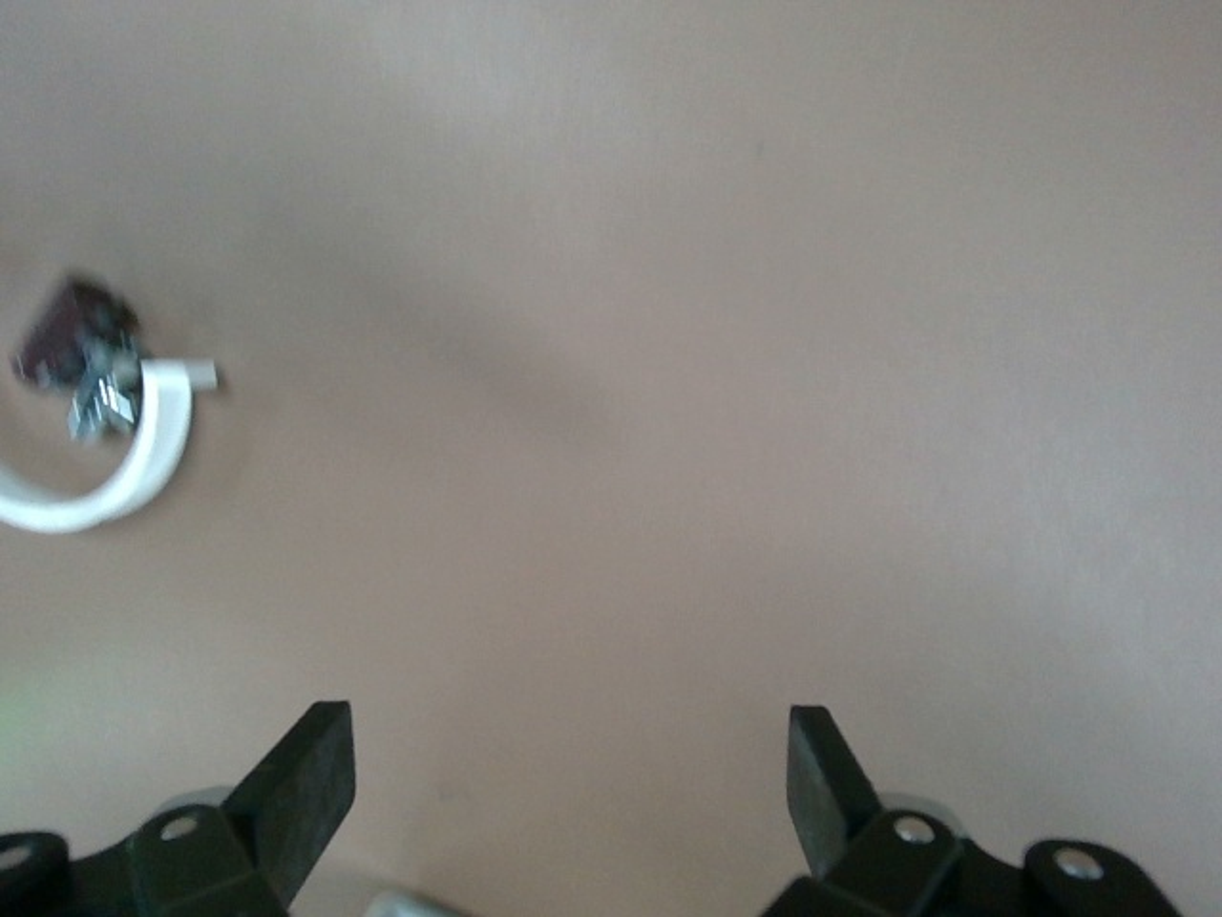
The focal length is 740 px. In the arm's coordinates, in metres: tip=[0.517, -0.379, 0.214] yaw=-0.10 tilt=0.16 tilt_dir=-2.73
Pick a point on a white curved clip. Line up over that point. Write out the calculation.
White curved clip: at (31, 507)
Going straight down, the gripper lands at: (656, 517)
Gap right in the picture ~ -0.354 m
Gap up in the picture ~ 0.004 m
Picture right, in the arm's axes = (cos(yaw), sin(yaw)) = (cos(-0.10), sin(-0.10)) = (0.995, -0.100)
Picture up, in the arm's axes = (-sin(yaw), cos(yaw)) = (0.100, 0.995)
Move = gap right * picture right + gap up * picture up = -0.354 * (0.995, -0.100) + 0.004 * (0.100, 0.995) = (-0.352, 0.039) m
Target = tip + move = (0.517, -0.379) + (-0.352, 0.039) = (0.165, -0.340) m
Distance to move = sqrt((-0.352)**2 + 0.039**2) = 0.354 m
Already lined up (within 0.02 m)? 0.354 >= 0.02, so no
